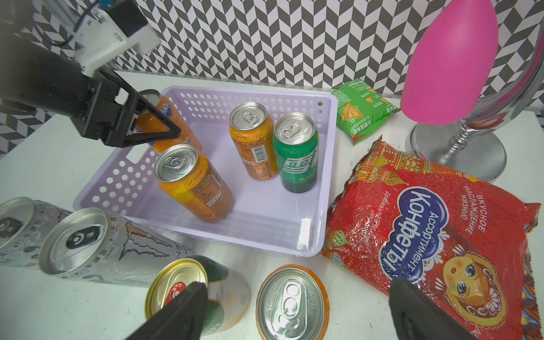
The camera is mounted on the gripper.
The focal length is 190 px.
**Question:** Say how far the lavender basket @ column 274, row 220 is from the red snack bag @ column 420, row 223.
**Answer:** 8 in

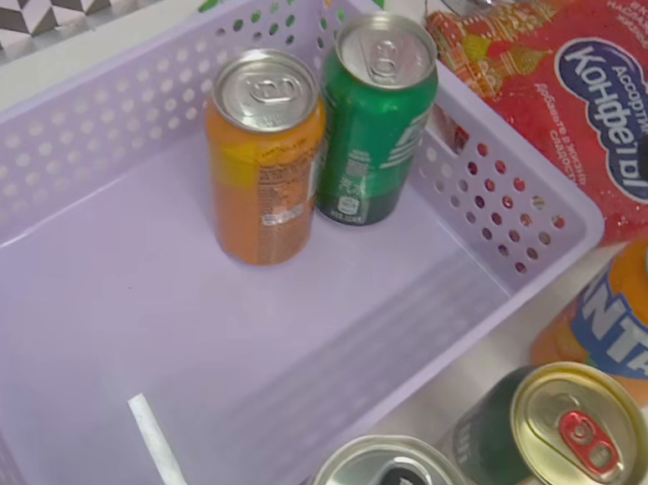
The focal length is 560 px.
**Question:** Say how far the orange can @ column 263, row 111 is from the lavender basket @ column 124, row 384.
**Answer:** 7 in

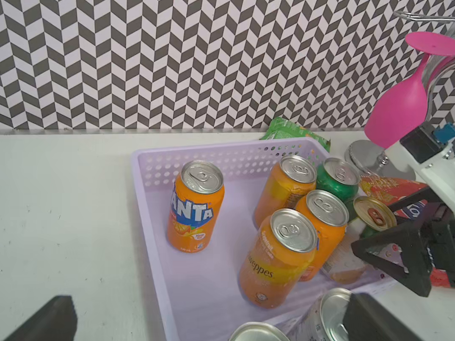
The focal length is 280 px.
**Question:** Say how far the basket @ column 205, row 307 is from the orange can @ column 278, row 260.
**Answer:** 5 in

